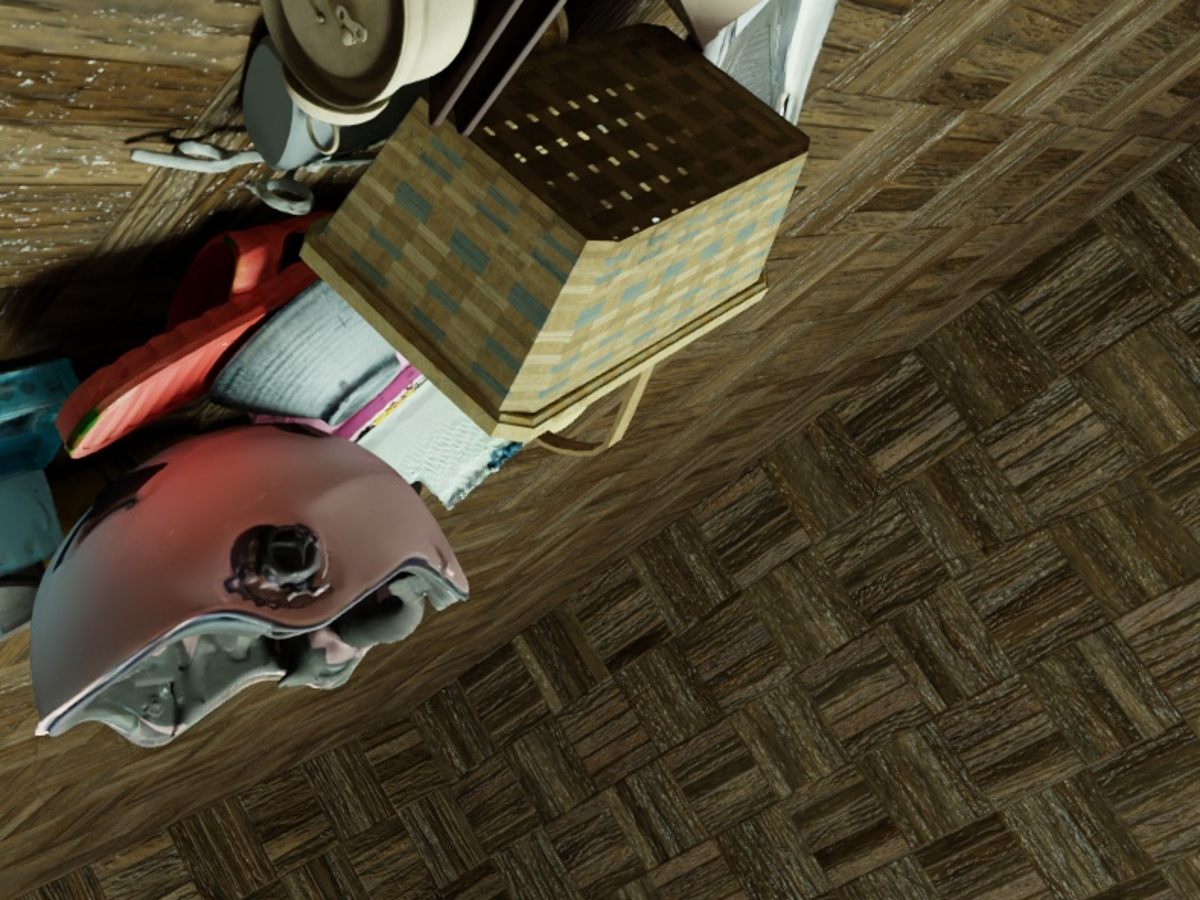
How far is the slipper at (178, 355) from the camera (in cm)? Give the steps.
Opposite edges: (68, 456), (319, 211)
Actual size parallel to the image plane ~ 19.3 cm
Size in the image = sqrt((319 - 68)**2 + (456 - 211)**2) = 351 px
Focal length ~ 1400 px
Depth = focal length * actual size / size in the image = 1400 * 19.3 / 351 = 77.0 cm
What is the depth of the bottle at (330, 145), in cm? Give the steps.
Opposite edges: (245, 63), (563, 41)
Actual size parallel to the image plane ~ 15.1 cm
Size in the image = sqrt((563 - 245)**2 + (63 - 41)**2) = 319 px
Depth = focal length * actual size / size in the image = 1400 * 15.1 / 319 = 66.3 cm
